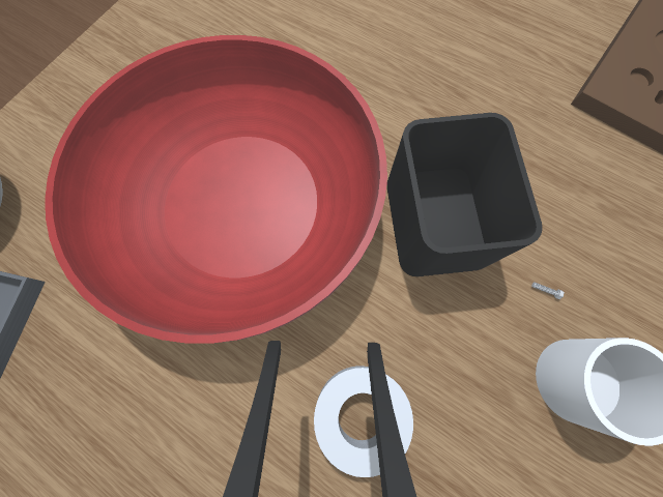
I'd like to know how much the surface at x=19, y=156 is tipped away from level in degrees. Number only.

0

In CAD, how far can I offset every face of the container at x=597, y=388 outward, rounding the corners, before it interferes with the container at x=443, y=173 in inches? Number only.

2.7

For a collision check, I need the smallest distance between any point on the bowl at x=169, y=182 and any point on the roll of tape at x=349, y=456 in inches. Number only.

1.9

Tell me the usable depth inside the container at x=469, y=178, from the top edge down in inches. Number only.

2.6

